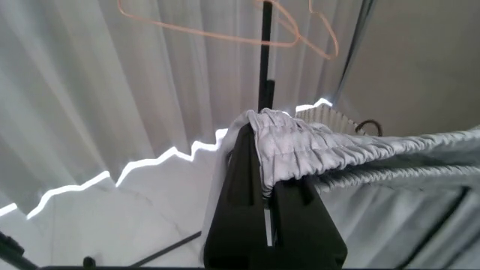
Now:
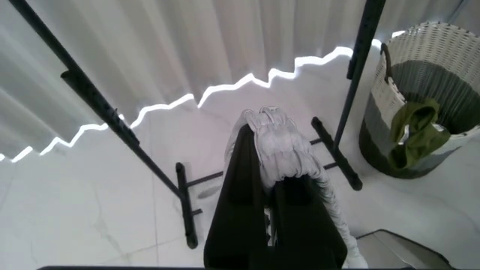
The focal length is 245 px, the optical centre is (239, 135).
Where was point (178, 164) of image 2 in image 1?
[86, 259]
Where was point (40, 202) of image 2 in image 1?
out of view
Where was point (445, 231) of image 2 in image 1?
out of view
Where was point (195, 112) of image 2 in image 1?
[113, 192]
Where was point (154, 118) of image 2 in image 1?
[61, 203]
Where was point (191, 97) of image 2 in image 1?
[107, 175]
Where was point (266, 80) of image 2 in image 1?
[189, 153]
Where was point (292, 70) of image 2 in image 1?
[214, 142]
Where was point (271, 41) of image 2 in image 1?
[191, 117]
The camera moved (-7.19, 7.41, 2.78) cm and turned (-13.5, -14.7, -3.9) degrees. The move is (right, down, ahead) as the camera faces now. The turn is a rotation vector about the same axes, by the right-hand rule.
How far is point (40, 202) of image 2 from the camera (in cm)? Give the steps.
Match in image 1: out of view, so can't triangulate
Estimated depth ≈ 120.7 cm
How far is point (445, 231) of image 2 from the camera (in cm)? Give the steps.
Match in image 1: out of view, so can't triangulate
Estimated depth ≈ 88.1 cm
